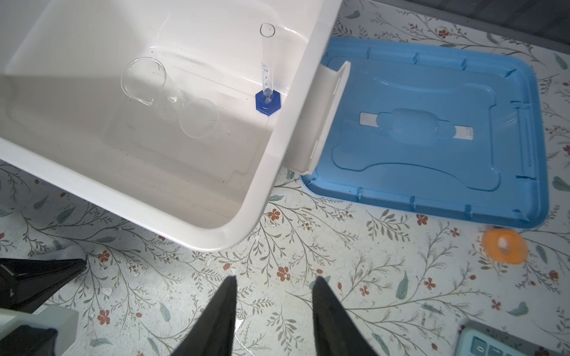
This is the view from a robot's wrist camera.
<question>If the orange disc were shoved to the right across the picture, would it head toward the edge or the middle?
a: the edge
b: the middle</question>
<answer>a</answer>
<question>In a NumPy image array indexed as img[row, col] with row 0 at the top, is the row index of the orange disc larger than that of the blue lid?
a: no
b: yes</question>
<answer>b</answer>
